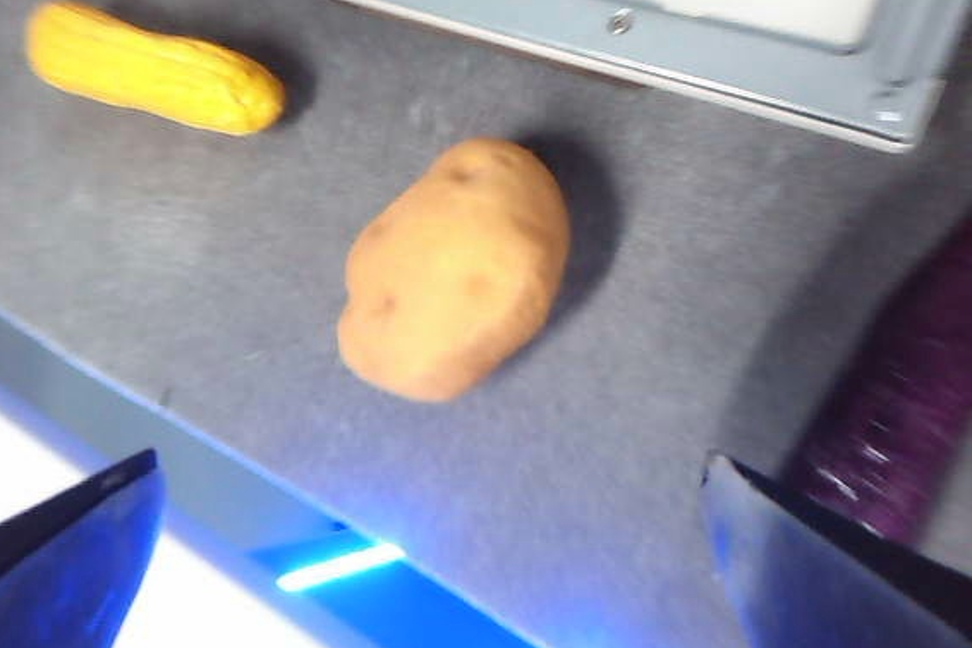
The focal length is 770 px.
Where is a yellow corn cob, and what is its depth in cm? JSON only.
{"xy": [157, 69], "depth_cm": 31.5}
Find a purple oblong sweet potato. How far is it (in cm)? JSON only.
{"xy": [904, 409], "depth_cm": 20.1}
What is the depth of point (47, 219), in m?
0.385
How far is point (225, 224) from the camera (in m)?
0.341
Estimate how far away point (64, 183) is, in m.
0.381
